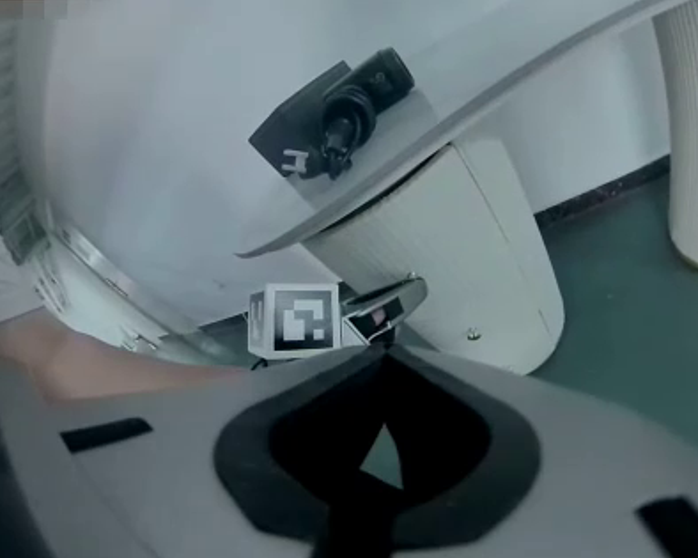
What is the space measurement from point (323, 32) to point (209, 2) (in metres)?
0.379

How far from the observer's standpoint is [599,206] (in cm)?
66.7

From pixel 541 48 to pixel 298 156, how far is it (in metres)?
0.217

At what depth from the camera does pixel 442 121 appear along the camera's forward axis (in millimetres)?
164

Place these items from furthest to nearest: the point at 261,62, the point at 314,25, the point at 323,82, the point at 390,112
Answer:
the point at 261,62 → the point at 314,25 → the point at 323,82 → the point at 390,112

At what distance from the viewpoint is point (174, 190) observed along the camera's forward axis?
1.150 m

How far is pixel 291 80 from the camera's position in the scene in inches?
25.21

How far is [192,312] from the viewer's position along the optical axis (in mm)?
2419

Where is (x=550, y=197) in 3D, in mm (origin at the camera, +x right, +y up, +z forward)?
(682, 251, 726)

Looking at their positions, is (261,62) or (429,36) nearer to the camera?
(429,36)

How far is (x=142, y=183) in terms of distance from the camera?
1.174 metres

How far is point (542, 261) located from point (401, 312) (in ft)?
1.292

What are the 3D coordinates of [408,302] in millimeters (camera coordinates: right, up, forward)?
(69, -28, 315)

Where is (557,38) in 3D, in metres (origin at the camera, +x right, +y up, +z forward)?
(0.166, 0.187, 0.119)

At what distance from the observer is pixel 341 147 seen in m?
0.205

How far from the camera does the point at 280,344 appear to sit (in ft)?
0.792

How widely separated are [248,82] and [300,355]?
0.830 meters

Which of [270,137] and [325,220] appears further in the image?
[270,137]

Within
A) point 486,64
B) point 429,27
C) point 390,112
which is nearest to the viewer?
point 486,64

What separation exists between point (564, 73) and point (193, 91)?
1167mm

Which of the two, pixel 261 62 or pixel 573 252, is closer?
pixel 261 62

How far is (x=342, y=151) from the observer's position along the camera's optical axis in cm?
20.6

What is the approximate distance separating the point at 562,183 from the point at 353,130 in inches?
33.22
